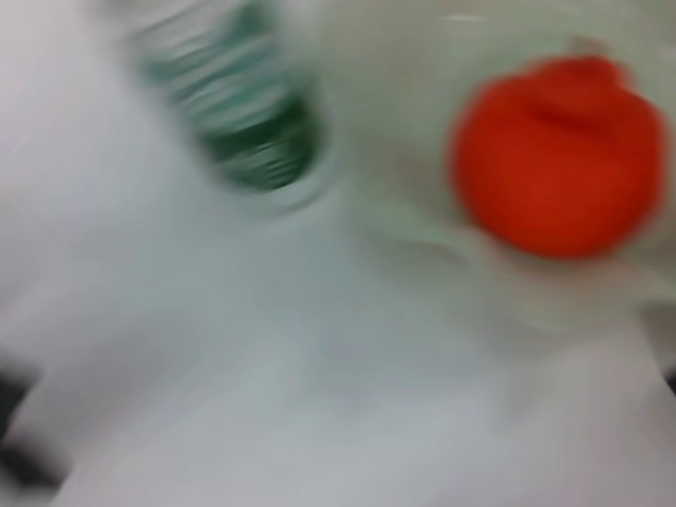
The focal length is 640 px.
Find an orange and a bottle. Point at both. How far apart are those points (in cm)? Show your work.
Orange: at (556, 158), depth ≈ 24.4 cm
Bottle: at (249, 117), depth ≈ 24.2 cm
Difference in the image plane ≈ 11.7 cm
Depth difference = 24.4 - 24.2 = 0.2 cm
Total distance = √(difference in the image plane² + depth difference²) = √(11.7² + 0.2²) = 11.7 cm
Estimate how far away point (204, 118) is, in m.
0.245
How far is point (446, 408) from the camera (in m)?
0.275
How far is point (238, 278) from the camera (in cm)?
30.5
